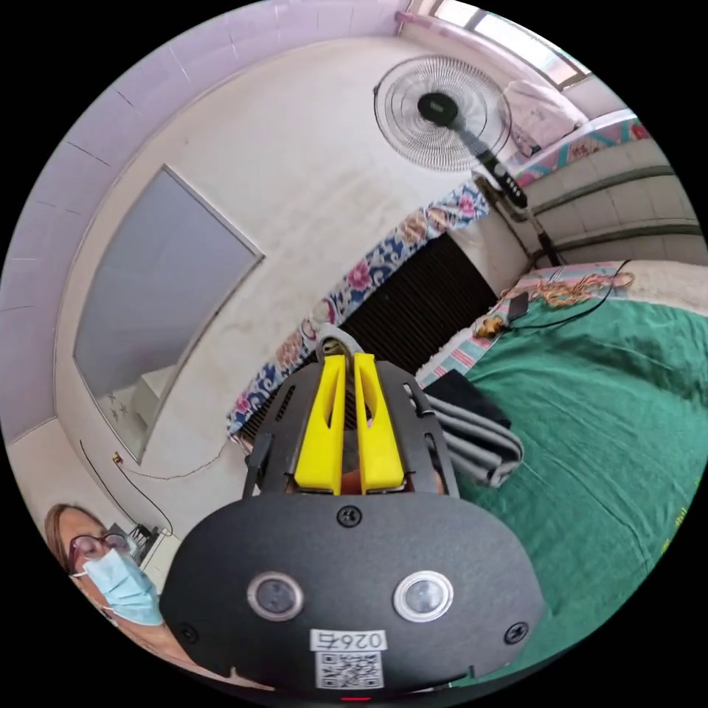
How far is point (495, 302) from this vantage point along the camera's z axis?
1265 millimetres
